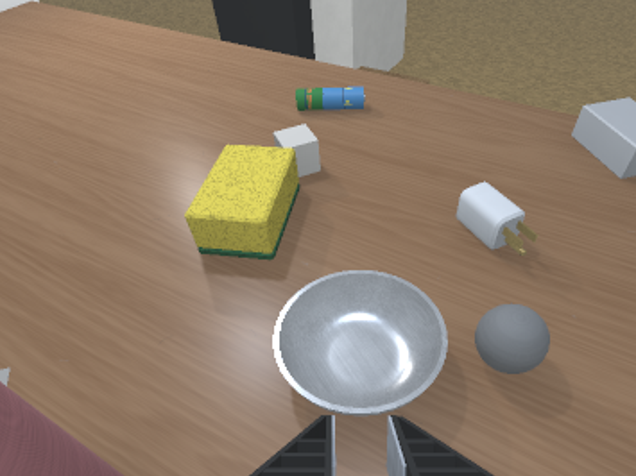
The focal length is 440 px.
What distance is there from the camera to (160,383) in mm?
256

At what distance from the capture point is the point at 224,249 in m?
0.331

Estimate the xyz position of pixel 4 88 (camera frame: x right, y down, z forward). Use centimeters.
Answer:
(-37.6, -17.3, 58.1)

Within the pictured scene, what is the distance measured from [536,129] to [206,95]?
0.355 meters

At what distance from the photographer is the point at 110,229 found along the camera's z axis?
367mm

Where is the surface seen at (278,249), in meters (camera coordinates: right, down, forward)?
(-0.029, 0.012, 0.335)

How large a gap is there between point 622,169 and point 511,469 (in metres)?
0.283

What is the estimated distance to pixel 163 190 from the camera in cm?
40.2

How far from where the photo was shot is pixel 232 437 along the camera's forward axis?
0.227m

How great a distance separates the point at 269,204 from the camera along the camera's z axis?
314 mm

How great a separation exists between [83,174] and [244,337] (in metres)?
0.258

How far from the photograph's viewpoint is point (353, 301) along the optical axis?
27.8cm

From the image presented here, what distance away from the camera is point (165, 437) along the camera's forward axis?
0.757 ft
